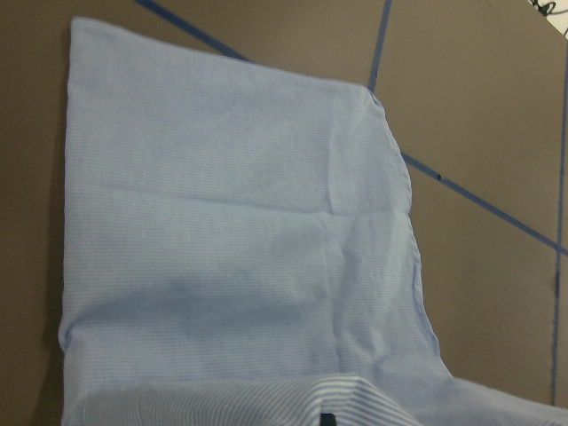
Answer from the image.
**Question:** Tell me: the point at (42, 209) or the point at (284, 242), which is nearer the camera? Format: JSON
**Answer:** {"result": "point at (42, 209)"}

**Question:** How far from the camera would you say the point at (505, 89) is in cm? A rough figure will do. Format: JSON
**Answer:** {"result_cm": 62}

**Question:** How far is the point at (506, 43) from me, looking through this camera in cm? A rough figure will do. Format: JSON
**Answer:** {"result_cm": 64}

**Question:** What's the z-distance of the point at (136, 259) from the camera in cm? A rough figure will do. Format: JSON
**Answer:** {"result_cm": 32}

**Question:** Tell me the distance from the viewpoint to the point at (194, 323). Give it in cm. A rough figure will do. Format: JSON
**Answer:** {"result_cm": 33}

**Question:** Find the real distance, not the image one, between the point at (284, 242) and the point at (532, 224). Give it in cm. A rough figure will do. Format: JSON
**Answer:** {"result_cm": 41}

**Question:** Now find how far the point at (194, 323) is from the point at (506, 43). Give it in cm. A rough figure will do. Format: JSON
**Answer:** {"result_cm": 63}

